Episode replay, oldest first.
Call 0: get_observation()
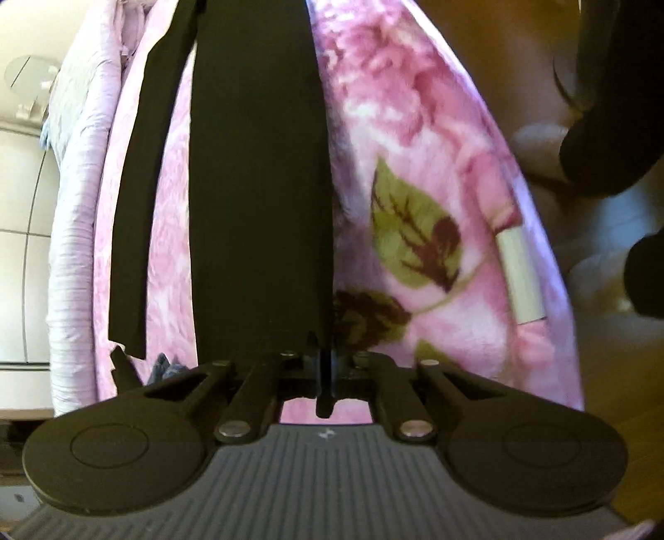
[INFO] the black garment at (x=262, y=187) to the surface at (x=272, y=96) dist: 9.5 cm
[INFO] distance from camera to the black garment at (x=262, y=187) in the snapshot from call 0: 25.6 cm
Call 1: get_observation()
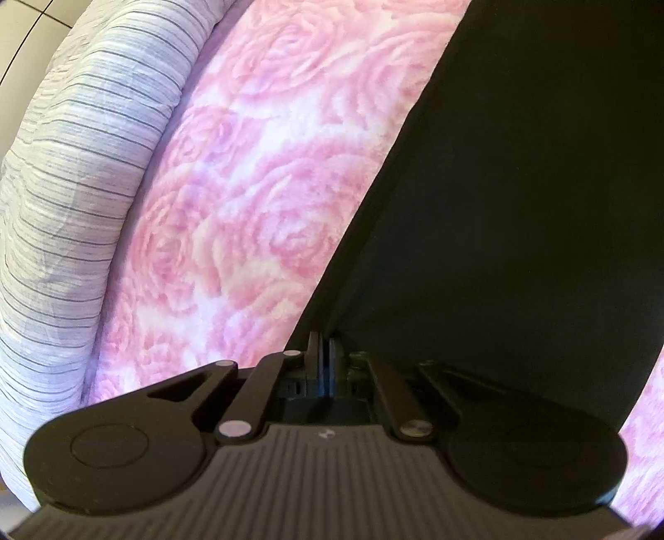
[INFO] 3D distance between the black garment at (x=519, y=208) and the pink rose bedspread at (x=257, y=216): 18.2 cm
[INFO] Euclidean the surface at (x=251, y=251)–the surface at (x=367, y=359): 14.9 cm
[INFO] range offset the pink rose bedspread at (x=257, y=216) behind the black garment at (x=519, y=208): 6.9 cm
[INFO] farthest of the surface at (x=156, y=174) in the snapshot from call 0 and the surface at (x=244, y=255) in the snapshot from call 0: the surface at (x=156, y=174) in the snapshot from call 0
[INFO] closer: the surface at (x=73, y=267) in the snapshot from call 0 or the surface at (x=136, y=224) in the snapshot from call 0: the surface at (x=136, y=224) in the snapshot from call 0
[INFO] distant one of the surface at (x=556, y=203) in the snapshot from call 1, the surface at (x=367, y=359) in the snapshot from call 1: the surface at (x=556, y=203) in the snapshot from call 1
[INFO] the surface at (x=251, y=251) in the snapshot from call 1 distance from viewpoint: 22.8 cm
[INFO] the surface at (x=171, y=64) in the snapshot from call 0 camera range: 46.3 cm
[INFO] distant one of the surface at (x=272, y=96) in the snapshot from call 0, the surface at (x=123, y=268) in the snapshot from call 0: the surface at (x=123, y=268) in the snapshot from call 0
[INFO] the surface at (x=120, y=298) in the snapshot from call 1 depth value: 27.4 cm
